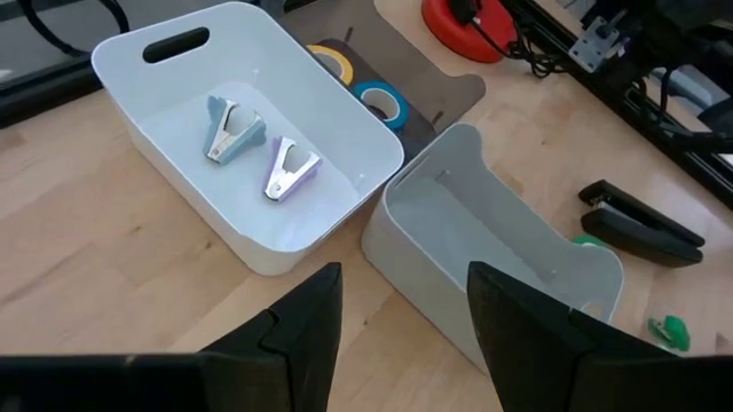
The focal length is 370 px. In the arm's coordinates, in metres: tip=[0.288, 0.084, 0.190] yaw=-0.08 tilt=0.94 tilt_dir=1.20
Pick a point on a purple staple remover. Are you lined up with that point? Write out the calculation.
Purple staple remover: pixel (283, 181)
Going straight down, the gripper lands at: (286, 366)
Gap right in the image ~ -0.022 m
Gap up in the image ~ 0.143 m
Image right, in the arm's axes = (cos(yaw), sin(yaw)) = (cos(-0.08), sin(-0.08)) = (0.997, -0.080)
Image up, in the arm's axes = (-sin(yaw), cos(yaw)) = (0.080, 0.997)
Move = gap right * image right + gap up * image up = -0.022 * (0.997, -0.080) + 0.143 * (0.080, 0.997) = (-0.010, 0.144) m
Goal = tip + move = (0.288, 0.084) + (-0.010, 0.144) = (0.278, 0.228) m
Length of the move = sqrt((-0.010)**2 + 0.144**2) = 0.144 m
Lined up (within 0.02 m)? 0.144 >= 0.02, so no
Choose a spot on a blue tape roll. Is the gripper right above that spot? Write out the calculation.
Blue tape roll: pixel (380, 96)
Going straight down, the gripper lands at: (286, 366)
Gap right in the image ~ 0.063 m
Gap up in the image ~ 0.264 m
Image right, in the arm's axes = (cos(yaw), sin(yaw)) = (cos(-0.08), sin(-0.08)) = (0.997, -0.080)
Image up, in the arm's axes = (-sin(yaw), cos(yaw)) = (0.080, 0.997)
Move = gap right * image right + gap up * image up = 0.063 * (0.997, -0.080) + 0.264 * (0.080, 0.997) = (0.084, 0.258) m
Goal = tip + move = (0.288, 0.084) + (0.084, 0.258) = (0.372, 0.342) m
Length of the move = sqrt(0.084**2 + 0.258**2) = 0.271 m
Lined up (within 0.02 m)? 0.271 >= 0.02, so no
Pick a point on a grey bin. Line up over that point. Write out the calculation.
Grey bin: pixel (451, 218)
Going straight down, the gripper lands at: (286, 366)
Gap right in the image ~ 0.149 m
Gap up in the image ~ 0.146 m
Image right, in the arm's axes = (cos(yaw), sin(yaw)) = (cos(-0.08), sin(-0.08)) = (0.997, -0.080)
Image up, in the arm's axes = (-sin(yaw), cos(yaw)) = (0.080, 0.997)
Move = gap right * image right + gap up * image up = 0.149 * (0.997, -0.080) + 0.146 * (0.080, 0.997) = (0.160, 0.134) m
Goal = tip + move = (0.288, 0.084) + (0.160, 0.134) = (0.448, 0.218) m
Length of the move = sqrt(0.160**2 + 0.134**2) = 0.209 m
Lined up to begin with (within 0.02 m)? 0.209 >= 0.02, so no
